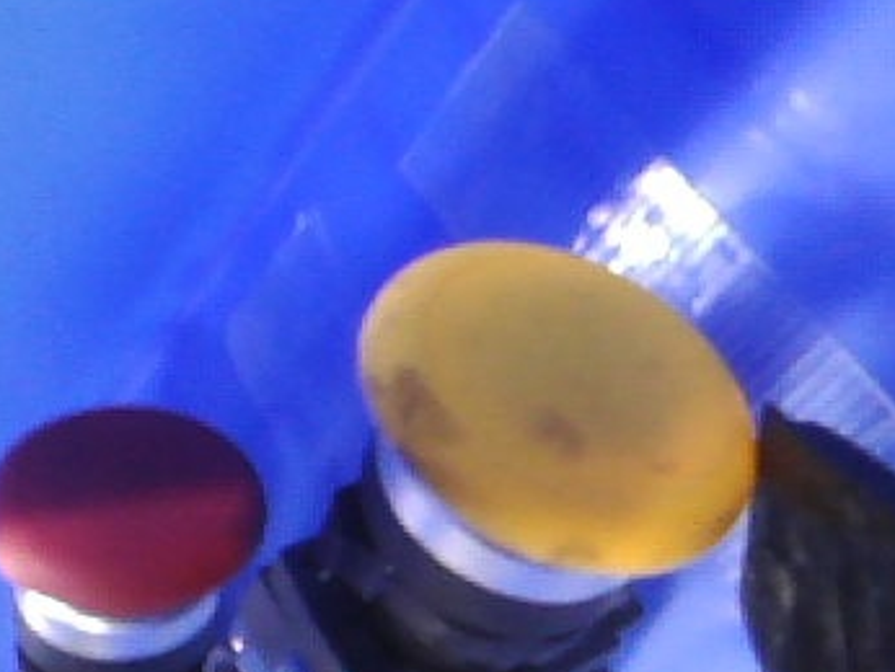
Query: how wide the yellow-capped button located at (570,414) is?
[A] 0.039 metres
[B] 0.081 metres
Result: [A]
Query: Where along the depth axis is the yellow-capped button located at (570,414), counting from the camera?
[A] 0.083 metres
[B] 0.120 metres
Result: [B]
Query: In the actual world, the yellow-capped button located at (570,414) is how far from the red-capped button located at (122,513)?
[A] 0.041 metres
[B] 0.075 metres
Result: [B]
